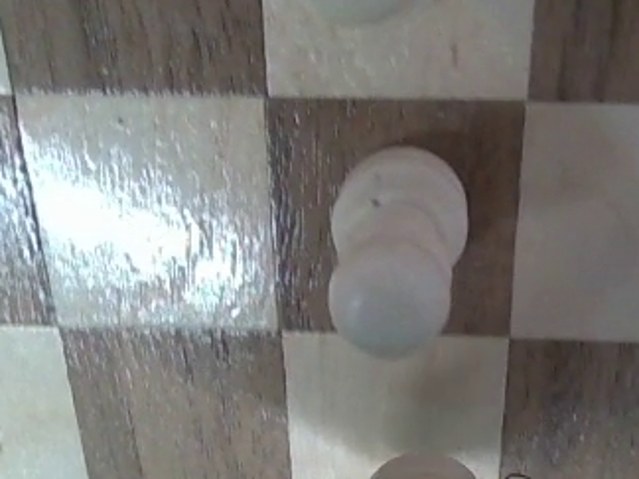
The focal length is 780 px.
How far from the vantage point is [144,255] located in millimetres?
100

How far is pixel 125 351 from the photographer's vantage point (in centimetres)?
10.6

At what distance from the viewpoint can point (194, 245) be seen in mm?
99

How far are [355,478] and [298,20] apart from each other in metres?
0.062

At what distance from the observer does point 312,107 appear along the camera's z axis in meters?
0.090

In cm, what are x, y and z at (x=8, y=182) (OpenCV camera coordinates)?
(-3.7, -0.7, 9.9)

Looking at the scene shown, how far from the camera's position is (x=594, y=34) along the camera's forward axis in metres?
0.082

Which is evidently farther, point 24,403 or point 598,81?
point 24,403

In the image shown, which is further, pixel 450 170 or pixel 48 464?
pixel 48 464

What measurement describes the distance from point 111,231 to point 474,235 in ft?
0.147

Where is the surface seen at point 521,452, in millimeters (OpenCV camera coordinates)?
(28, 29, 104)

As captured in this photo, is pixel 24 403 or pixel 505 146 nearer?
pixel 505 146

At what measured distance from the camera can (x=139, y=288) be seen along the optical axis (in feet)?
0.336

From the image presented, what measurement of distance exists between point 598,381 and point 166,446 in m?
0.060

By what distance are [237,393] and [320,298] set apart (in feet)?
0.062

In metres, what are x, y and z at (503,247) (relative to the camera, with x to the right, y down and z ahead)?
(0.023, 0.001, 0.093)

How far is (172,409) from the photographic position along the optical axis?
109mm

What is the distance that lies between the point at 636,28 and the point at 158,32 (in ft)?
0.174

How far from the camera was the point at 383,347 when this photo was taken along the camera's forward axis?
0.230 ft

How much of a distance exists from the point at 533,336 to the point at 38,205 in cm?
6.4

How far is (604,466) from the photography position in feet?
0.336
